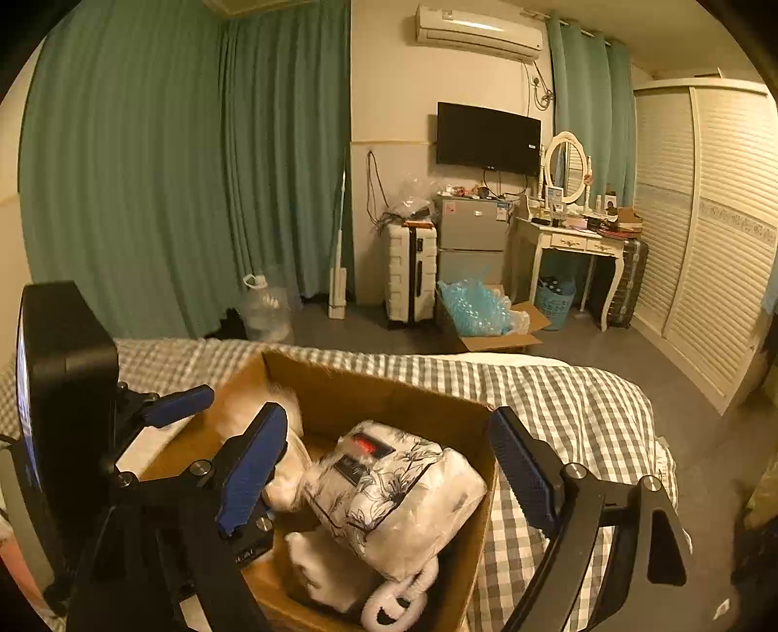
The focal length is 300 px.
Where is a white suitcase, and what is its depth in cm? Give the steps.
Location: (412, 249)
Opposite edges: (387, 274), (436, 273)
Apparent span = √((436 - 387)² + (274 - 273)²) = 49 px
True span ≈ 27.5 cm
Distance from the camera = focal length · true span / apparent span = 300 · 27.5 / 49 = 168.4 cm
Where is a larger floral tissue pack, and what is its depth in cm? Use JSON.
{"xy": [393, 494], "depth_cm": 13.8}
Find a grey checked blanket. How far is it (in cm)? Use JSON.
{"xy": [595, 417], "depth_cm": 29.4}
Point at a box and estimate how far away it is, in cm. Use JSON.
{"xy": [336, 400], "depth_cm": 25.4}
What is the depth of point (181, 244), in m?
1.34
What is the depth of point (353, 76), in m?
1.46
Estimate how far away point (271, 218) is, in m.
1.93
